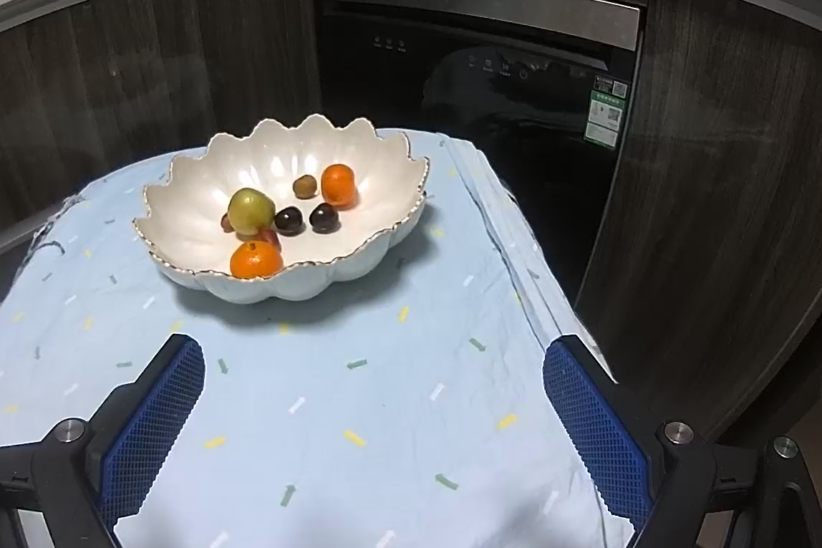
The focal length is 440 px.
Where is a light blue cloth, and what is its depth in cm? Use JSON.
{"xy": [368, 418], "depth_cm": 27.1}
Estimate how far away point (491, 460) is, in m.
0.232
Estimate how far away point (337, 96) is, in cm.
84.3
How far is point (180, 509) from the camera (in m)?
0.210
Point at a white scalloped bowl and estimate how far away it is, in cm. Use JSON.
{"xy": [196, 189], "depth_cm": 47.2}
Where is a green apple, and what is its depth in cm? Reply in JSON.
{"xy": [251, 210], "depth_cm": 41.2}
